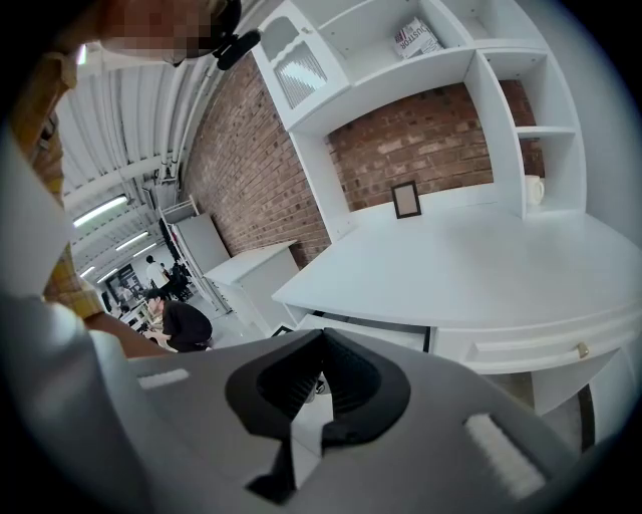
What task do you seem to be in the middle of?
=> The exact task isn't clear, but the empty gripper is facing a white desk, perhaps to handle something on it or its drawer.
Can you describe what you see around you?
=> I see a white desk with a hutch of shelves and cubbies standing against a red brick wall, holding a small dark-framed item, a white mug and a printed object on an upper shelf. A gripper with black fingers is in the foreground. To the left, a large room with a white ceiling and strip lights stretches away, with several people in it.
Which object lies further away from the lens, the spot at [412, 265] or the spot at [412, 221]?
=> spot at [412, 221]
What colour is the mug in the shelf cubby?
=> The mug is white.
